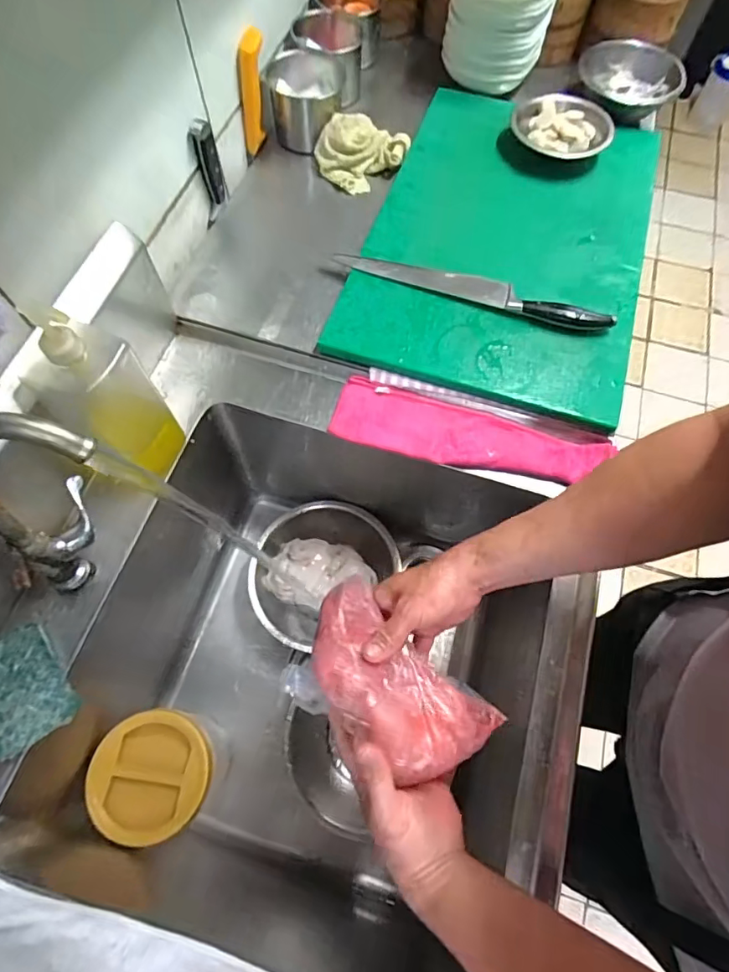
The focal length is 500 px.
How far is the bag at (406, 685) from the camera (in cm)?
47.3
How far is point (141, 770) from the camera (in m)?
0.594
